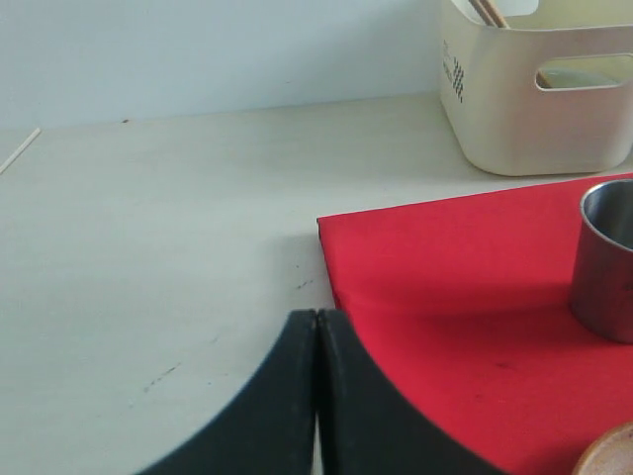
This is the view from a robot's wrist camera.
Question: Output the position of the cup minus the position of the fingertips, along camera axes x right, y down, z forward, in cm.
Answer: [16.7, 1.6, 17.0]

